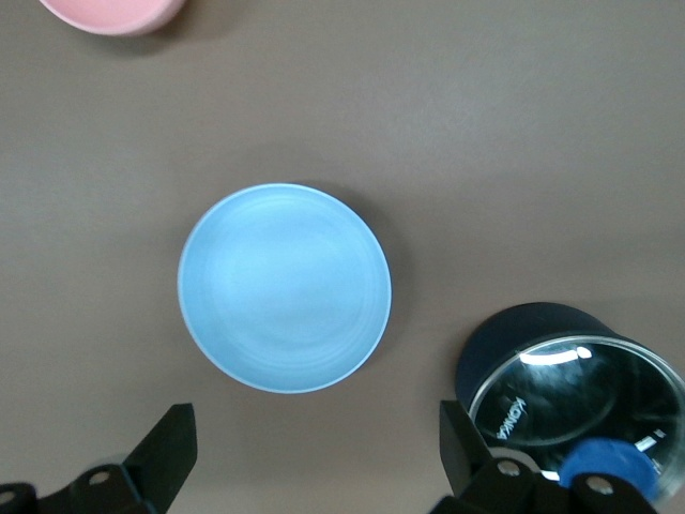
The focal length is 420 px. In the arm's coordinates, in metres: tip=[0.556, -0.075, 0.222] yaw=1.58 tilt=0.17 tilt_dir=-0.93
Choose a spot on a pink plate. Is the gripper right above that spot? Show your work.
Pink plate: pixel (99, 16)
Where the gripper would land: (366, 268)
Gap right in the picture ~ -0.220 m
Gap up in the picture ~ 0.219 m
Picture right, in the arm's axes = (cos(yaw), sin(yaw)) = (cos(1.58), sin(1.58)) = (-0.009, 1.000)
Picture up, in the arm's axes = (-sin(yaw), cos(yaw)) = (-1.000, -0.009)
Move = gap right * picture right + gap up * picture up = -0.220 * (-0.009, 1.000) + 0.219 * (-1.000, -0.009) = (-0.217, -0.222) m
Goal = tip + move = (0.556, -0.075) + (-0.217, -0.222) = (0.339, -0.297) m
Distance to move = sqrt((-0.217)**2 + (-0.222)**2) = 0.310 m
Lined up (within 0.02 m)? 0.310 >= 0.02, so no
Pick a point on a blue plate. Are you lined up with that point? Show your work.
Blue plate: pixel (284, 275)
Where the gripper would land: (366, 268)
Gap right in the picture ~ -0.079 m
Gap up in the picture ~ -0.009 m
Picture right, in the arm's axes = (cos(yaw), sin(yaw)) = (cos(1.58), sin(1.58)) = (-0.009, 1.000)
Picture up, in the arm's axes = (-sin(yaw), cos(yaw)) = (-1.000, -0.009)
Move = gap right * picture right + gap up * picture up = -0.079 * (-0.009, 1.000) + (-0.009) * (-1.000, -0.009) = (0.010, -0.079) m
Goal = tip + move = (0.556, -0.075) + (0.010, -0.079) = (0.566, -0.154) m
Distance to move = sqrt(0.010**2 + (-0.079)**2) = 0.080 m
Lined up (within 0.02 m)? 0.080 >= 0.02, so no
